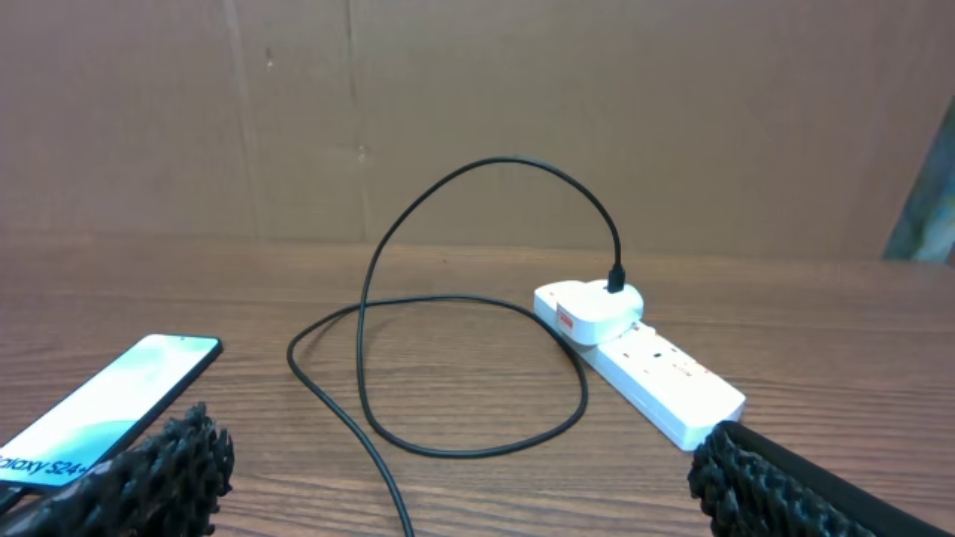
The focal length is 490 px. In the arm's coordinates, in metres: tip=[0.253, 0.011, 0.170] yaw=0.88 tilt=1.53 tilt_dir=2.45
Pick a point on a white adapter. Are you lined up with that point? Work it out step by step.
White adapter: at (675, 390)
Going straight down, the gripper lands: below the picture
Error right in the picture ≈ 0.145 m
Error up in the picture ≈ 0.200 m
Picture right, in the arm's axes = (cos(yaw), sin(yaw)) = (cos(0.88), sin(0.88)) = (0.637, 0.771)
Picture up, in the arm's axes = (-sin(yaw), cos(yaw)) = (-0.771, 0.637)
Move = error right × picture right + error up × picture up = 0.145 × (0.637, 0.771) + 0.200 × (-0.771, 0.637) = (-0.062, 0.239) m
New position = tip + move = (0.253, 0.011) + (-0.062, 0.239) = (0.191, 0.250) m
Length of the move = √((-0.062)² + 0.239²) = 0.247 m
Lined up (within 0.02 m)? 0.247 ≥ 0.02, so no
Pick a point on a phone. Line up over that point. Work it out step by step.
Phone: at (97, 419)
Going straight down, the gripper lands: below the picture
Error right in the picture ≈ -0.265 m
Error up in the picture ≈ 0.183 m
Picture right, in the arm's axes = (cos(yaw), sin(yaw)) = (cos(0.88), sin(0.88)) = (0.637, 0.771)
Picture up, in the arm's axes = (-sin(yaw), cos(yaw)) = (-0.771, 0.637)
Move = error right × picture right + error up × picture up = -0.265 × (0.637, 0.771) + 0.183 × (-0.771, 0.637) = (-0.310, -0.088) m
New position = tip + move = (0.253, 0.011) + (-0.310, -0.088) = (-0.057, -0.077) m
Length of the move = √((-0.310)² + (-0.088)²) = 0.322 m
Lined up already (within 0.02 m)? 0.322 ≥ 0.02, so no
